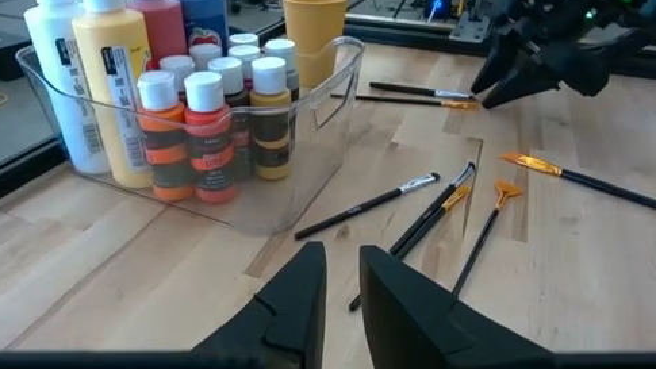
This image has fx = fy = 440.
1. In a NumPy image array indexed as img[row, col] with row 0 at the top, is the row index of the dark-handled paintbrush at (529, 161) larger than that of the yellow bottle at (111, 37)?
yes
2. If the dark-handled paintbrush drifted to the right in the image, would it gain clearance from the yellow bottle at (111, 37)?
yes
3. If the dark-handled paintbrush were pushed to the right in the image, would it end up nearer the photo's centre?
no
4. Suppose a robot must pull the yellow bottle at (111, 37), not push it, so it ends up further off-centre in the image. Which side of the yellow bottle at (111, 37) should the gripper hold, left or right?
left
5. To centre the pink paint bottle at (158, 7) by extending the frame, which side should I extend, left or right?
left
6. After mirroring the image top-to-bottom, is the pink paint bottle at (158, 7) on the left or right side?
left
